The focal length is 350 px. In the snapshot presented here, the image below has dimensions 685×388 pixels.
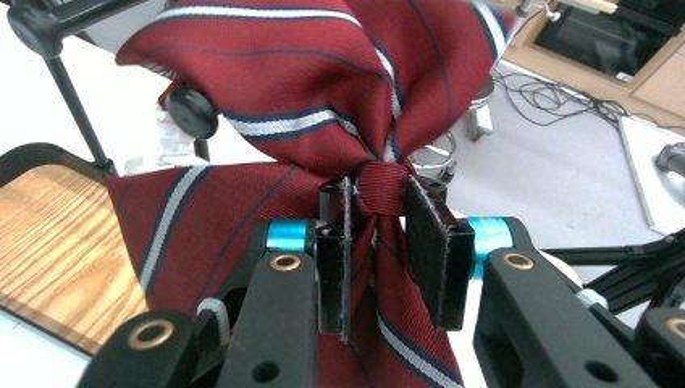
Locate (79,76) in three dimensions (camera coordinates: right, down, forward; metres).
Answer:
(-0.260, -0.116, 0.345)

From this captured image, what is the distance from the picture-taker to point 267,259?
0.067 m

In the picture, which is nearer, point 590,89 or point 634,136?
point 634,136

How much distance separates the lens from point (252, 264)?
7.1cm

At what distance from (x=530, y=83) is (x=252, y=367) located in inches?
95.83

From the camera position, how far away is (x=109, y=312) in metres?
0.209

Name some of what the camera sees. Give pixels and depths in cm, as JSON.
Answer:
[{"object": "wooden floor", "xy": [67, 249], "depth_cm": 22.6}]

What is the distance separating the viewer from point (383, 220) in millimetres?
91

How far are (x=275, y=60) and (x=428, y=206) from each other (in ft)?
0.173

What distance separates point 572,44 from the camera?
203.2 cm

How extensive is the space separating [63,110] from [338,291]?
0.349 meters

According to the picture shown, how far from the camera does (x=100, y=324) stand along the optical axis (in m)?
0.204

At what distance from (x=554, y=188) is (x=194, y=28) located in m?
1.685

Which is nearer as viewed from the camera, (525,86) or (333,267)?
(333,267)

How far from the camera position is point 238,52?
0.091 metres

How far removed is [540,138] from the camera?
171.6 cm

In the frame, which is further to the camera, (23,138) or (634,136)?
(634,136)

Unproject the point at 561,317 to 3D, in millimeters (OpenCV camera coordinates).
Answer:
(33, 19, 53)
